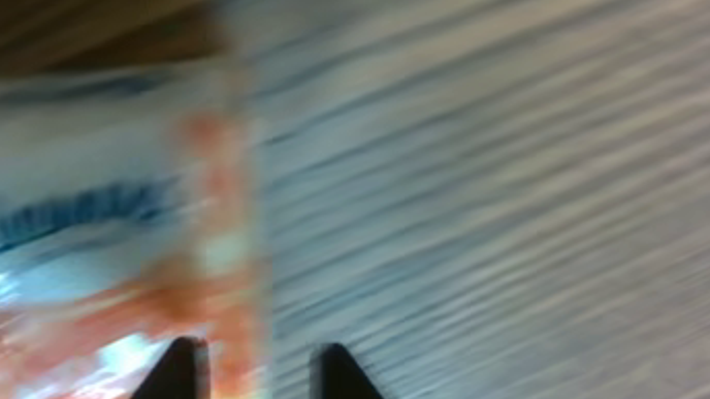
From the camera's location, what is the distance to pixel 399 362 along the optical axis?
161mm

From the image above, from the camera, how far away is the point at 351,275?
0.141m

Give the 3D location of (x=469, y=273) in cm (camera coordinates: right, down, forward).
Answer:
(2.4, 1.6, 15.1)

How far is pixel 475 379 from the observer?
0.173m

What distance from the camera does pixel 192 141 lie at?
9.3cm

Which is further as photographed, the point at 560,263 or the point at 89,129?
the point at 560,263

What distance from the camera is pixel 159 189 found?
3.66 inches

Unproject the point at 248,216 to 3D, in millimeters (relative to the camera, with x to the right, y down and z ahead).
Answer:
(-20, 3, 124)

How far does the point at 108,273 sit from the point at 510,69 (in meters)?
0.078

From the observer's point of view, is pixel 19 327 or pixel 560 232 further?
pixel 560 232

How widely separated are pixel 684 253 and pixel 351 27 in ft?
0.343

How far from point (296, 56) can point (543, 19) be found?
44 millimetres

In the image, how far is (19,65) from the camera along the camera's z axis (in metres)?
0.095

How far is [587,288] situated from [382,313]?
50mm

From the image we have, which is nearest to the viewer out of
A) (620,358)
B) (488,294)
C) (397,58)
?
(397,58)

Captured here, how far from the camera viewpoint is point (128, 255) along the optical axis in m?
0.096

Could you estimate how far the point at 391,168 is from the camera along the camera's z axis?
128mm

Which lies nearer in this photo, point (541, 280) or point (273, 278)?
point (273, 278)

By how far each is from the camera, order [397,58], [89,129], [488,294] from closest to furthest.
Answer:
1. [89,129]
2. [397,58]
3. [488,294]

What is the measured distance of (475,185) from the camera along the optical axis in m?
0.137

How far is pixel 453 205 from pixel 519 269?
2.7cm

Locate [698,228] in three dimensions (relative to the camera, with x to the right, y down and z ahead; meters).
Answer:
(0.077, 0.006, 0.165)
